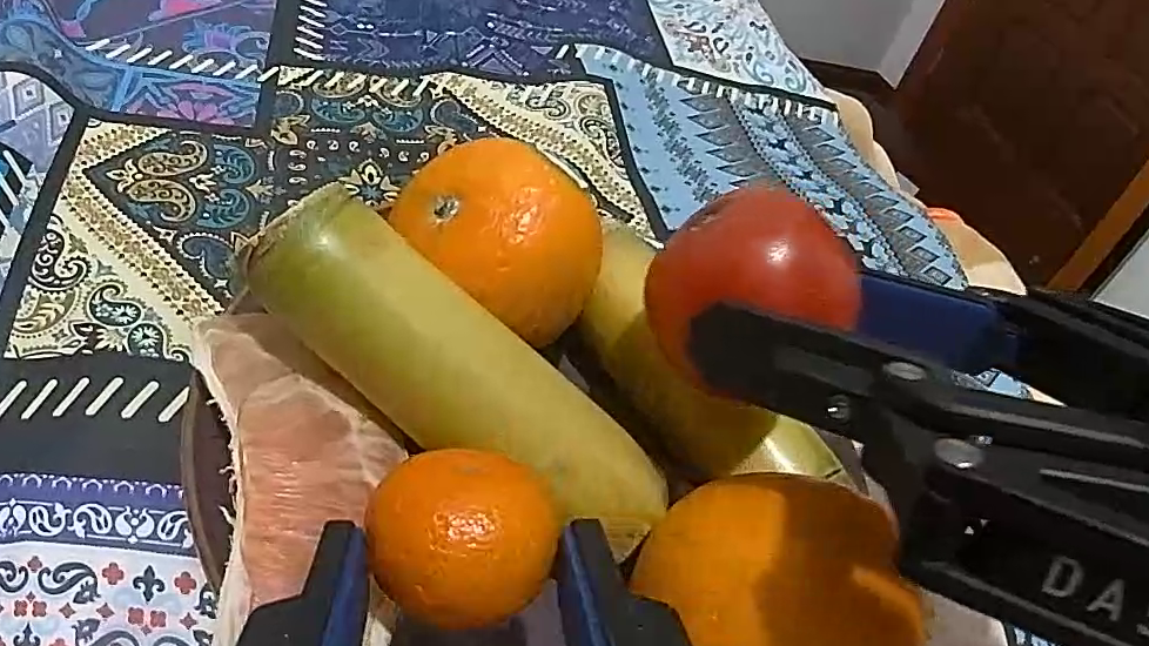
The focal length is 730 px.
**In the camera image, which way should you not move to go from the red tomato at pixel (x=756, y=263) toward the peeled pinkish fruit at pixel (x=297, y=457), left or right?**
right

**Looking from the bottom of the picture upward, is the peeled pinkish fruit at pixel (x=297, y=457) seen later than the red tomato at pixel (x=756, y=263)?**
no

**Using the usual image convention with the origin at the top-left corner, which has a smaller row index: the peeled pinkish fruit at pixel (x=297, y=457) or the red tomato at pixel (x=756, y=263)?**
the red tomato

